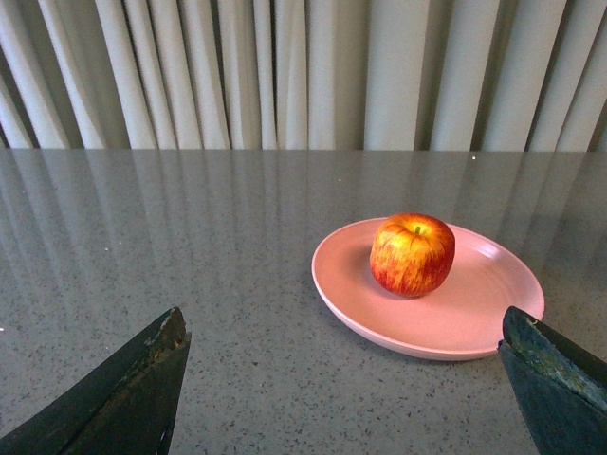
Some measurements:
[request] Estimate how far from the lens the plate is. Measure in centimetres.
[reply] Close to 31.2 centimetres.
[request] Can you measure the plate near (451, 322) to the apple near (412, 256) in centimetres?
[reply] My estimate is 6.7 centimetres.
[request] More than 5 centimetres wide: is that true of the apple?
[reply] yes
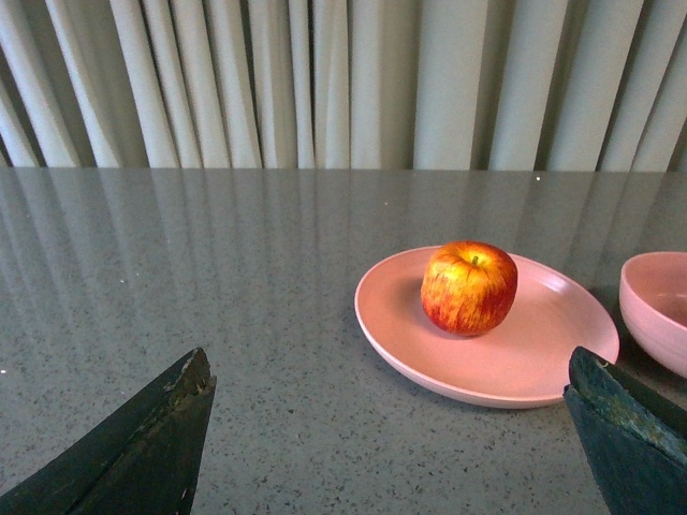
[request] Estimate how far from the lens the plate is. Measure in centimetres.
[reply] Close to 31.0 centimetres.
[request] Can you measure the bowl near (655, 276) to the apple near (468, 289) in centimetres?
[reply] My estimate is 18.3 centimetres.
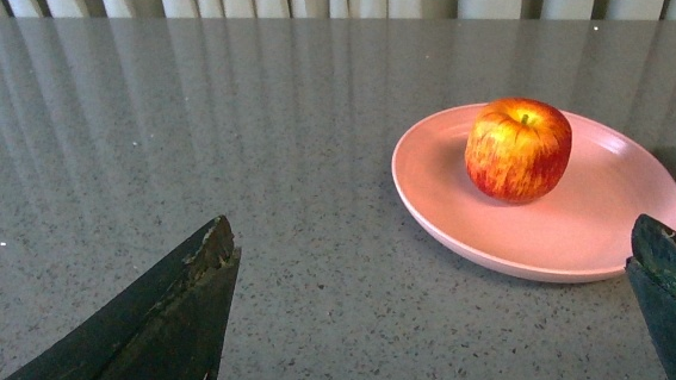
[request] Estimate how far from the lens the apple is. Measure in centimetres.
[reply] Close to 30.2 centimetres.
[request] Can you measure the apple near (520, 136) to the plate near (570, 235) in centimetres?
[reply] My estimate is 7.5 centimetres.
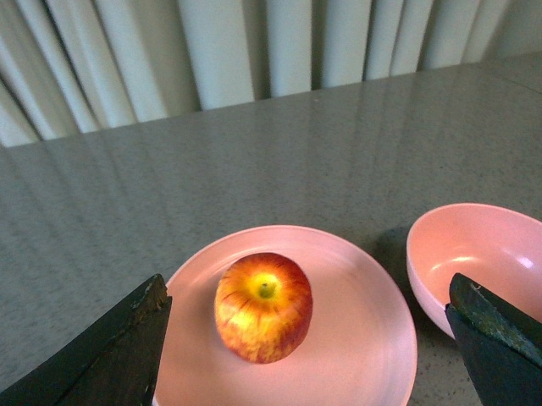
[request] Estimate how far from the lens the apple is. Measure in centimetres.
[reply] Close to 22.1 centimetres.
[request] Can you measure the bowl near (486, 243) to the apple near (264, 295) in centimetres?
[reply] My estimate is 21.5 centimetres.
